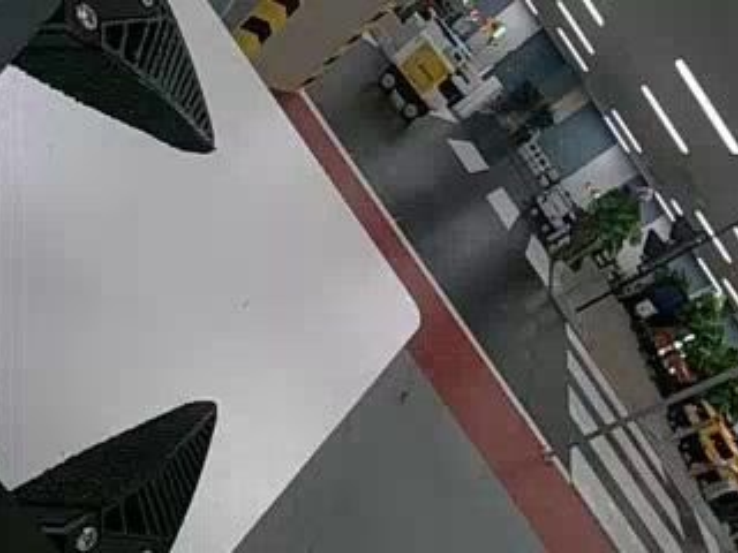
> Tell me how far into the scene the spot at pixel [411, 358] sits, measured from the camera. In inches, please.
approx. 98.1 in
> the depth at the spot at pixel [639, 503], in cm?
approx. 431.9 cm
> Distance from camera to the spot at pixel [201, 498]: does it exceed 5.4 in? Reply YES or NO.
YES
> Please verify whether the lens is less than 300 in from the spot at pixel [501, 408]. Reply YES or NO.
YES
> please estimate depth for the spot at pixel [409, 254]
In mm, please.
approx. 3215 mm
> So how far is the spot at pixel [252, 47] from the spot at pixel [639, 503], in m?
approx. 4.753 m
